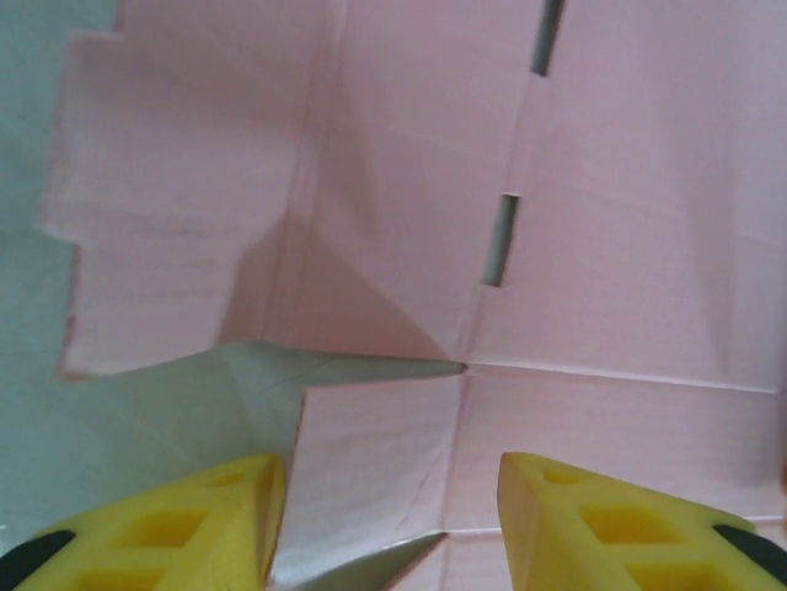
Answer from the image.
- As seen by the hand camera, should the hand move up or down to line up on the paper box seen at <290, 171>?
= up
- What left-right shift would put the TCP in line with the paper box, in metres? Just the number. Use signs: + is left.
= +0.018
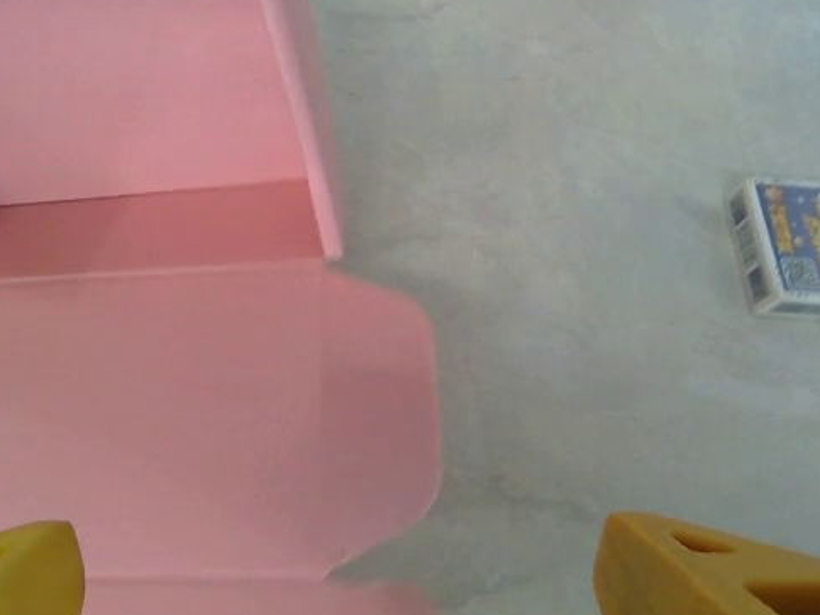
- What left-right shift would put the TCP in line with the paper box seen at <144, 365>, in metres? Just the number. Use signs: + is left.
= +0.071
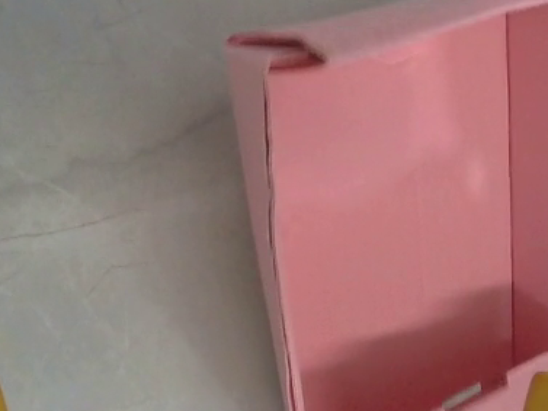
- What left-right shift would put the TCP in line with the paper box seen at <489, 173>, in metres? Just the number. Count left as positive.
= -0.082
